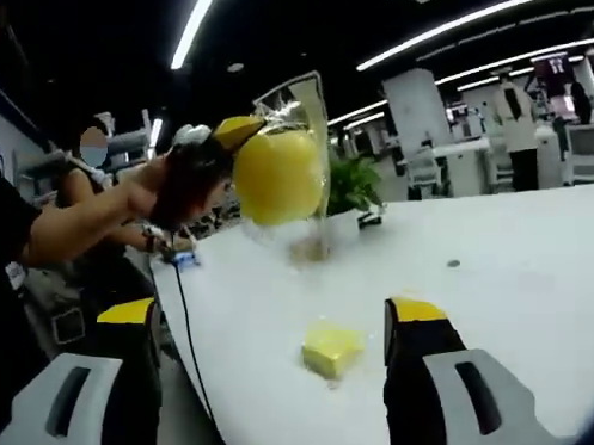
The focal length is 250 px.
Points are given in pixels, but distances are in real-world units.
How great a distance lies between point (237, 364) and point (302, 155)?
16.83 inches

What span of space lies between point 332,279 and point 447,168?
288.1cm

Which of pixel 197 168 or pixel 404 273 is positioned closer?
pixel 197 168

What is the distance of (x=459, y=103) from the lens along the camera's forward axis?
427.0 cm

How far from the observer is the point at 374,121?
504.9 cm

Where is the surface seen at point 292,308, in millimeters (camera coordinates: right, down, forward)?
(-8, 212, 599)

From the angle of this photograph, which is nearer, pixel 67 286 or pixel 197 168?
pixel 197 168

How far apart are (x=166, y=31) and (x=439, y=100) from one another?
504.1 centimetres

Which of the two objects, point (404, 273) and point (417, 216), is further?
point (417, 216)

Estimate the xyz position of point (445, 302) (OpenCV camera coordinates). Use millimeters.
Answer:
(296, 166, 424)

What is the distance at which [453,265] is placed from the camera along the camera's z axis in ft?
1.751

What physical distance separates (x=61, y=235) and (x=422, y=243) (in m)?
0.857

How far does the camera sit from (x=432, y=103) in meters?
4.299

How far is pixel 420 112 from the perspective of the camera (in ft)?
14.712

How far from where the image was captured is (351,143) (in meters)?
5.175

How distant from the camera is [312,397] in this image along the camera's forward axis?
0.315 metres

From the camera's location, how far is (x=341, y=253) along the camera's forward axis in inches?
33.91

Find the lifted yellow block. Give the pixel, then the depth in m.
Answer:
(277, 175), 0.179 m
